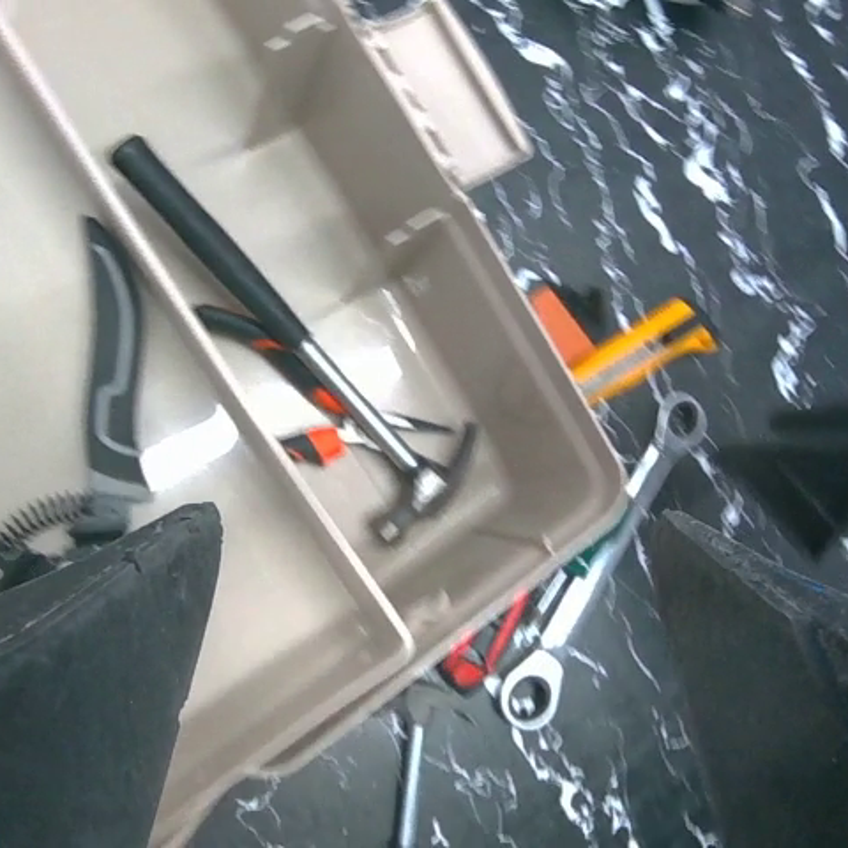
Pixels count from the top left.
1. How much approach distance remains between the fingertips and the silver wrench @ [527, 696]? Use m.
0.086
2. How much approach distance remains between the fingertips and the hammer @ [428, 477]? Use m.
0.166
3. To grab the silver wrench @ [527, 696], do I steer left or right?
right
4. how much to nudge the hand left or right for the hammer @ [428, 477]
Use m. Count right as positive.
-0.006
